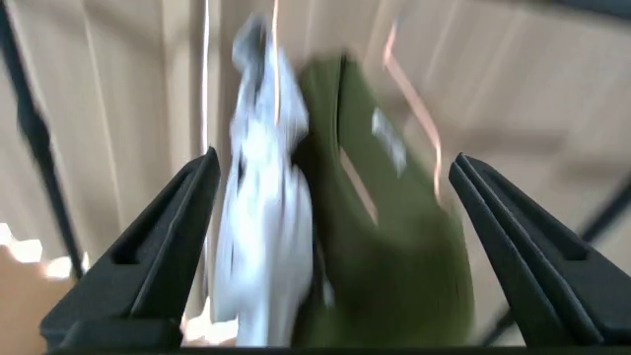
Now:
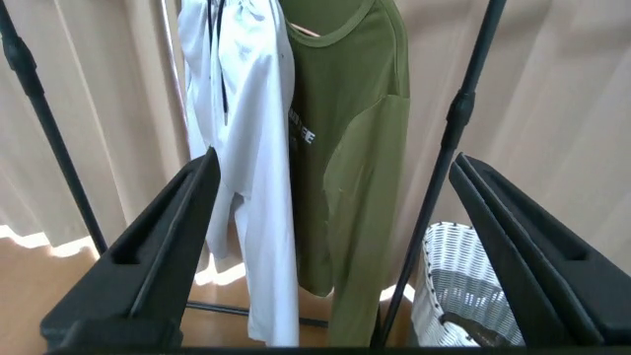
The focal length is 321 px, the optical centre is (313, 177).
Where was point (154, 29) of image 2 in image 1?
[192, 92]
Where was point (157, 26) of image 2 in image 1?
[196, 90]
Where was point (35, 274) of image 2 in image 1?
[22, 291]
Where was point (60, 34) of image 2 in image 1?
[95, 76]
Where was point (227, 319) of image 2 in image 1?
out of view
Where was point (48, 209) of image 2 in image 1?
[50, 229]
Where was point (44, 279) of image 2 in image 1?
[31, 299]
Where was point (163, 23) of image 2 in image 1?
[203, 87]
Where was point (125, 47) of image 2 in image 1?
[159, 105]
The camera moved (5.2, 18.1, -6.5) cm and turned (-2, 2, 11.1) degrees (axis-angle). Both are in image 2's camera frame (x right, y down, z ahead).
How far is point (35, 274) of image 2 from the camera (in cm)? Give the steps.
Same point in image 1: (22, 291)
Lens distortion: too large to triangulate
Depth by eye ≈ 105.6 cm
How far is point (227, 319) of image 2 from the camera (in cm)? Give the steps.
Same point in image 1: out of view, so can't triangulate
Depth by eye ≈ 101.0 cm
